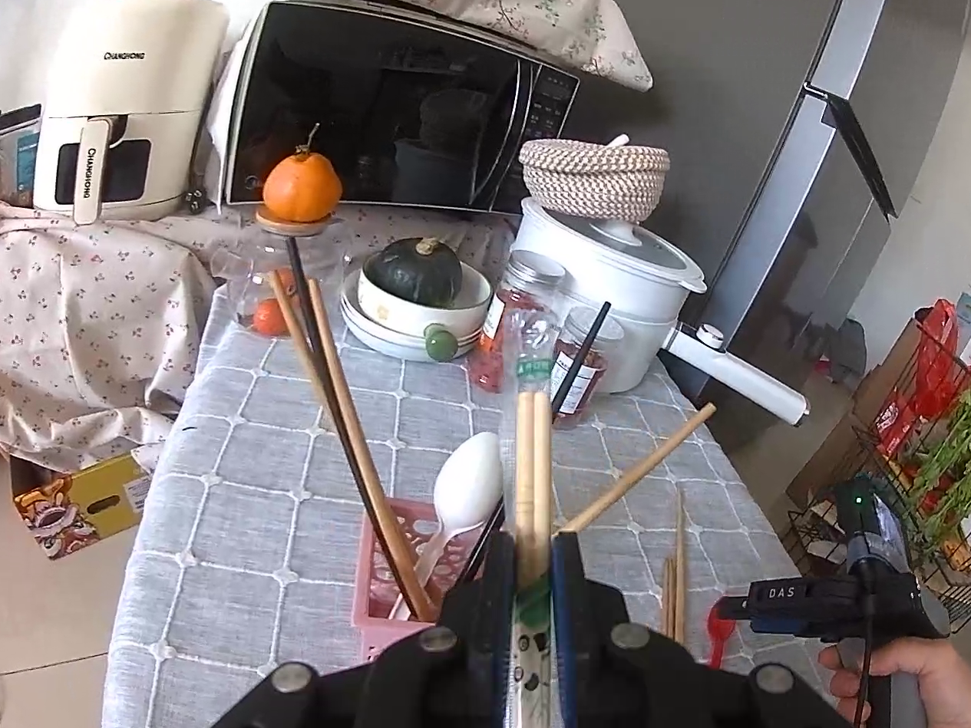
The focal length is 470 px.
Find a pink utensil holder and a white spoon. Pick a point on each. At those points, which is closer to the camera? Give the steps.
Pink utensil holder: at (374, 594), depth ≈ 19.4 cm
White spoon: at (468, 480), depth ≈ 23.2 cm
Compare the depths: 19.4 < 23.2
Answer: pink utensil holder
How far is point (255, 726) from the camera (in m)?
0.052
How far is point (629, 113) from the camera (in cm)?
69.3
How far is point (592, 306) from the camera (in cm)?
48.0
